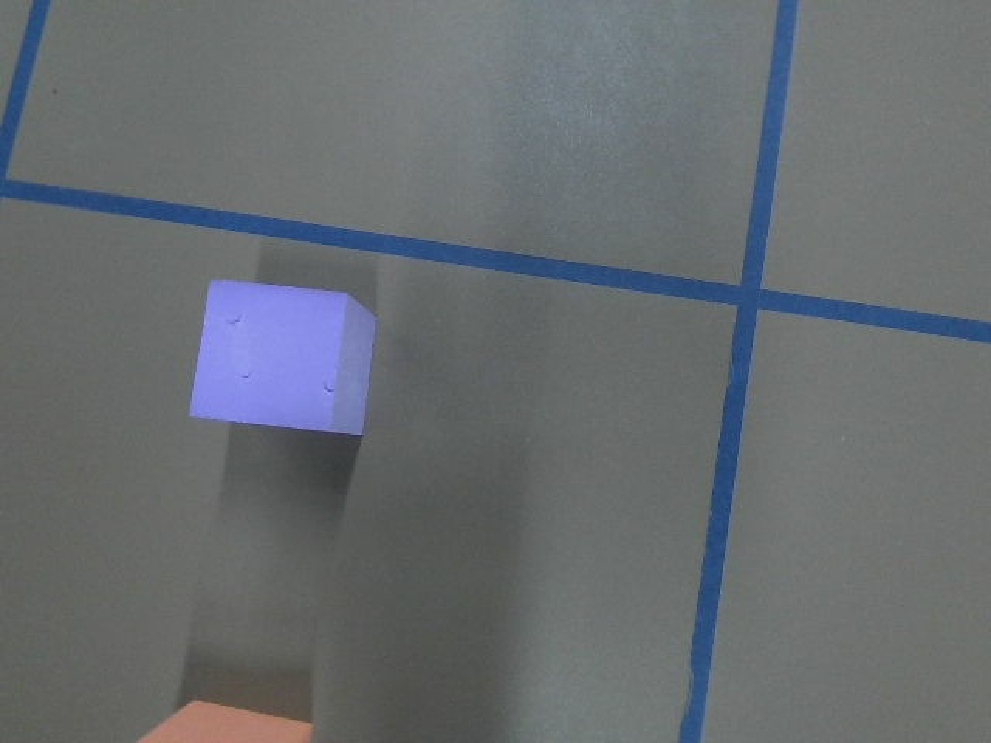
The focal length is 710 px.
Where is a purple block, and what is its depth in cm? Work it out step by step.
Position in the image: (284, 362)
Opposite edges: (276, 424), (291, 289)
Apparent size = √((291 - 276)² + (424 - 289)²) = 136 px
True size ≈ 5.8 cm
Depth = focal length · true size / apparent size = 710 · 5.8 / 136 = 30.3 cm
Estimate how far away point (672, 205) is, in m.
0.366
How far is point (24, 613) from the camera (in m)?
0.357
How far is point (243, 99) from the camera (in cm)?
38.3
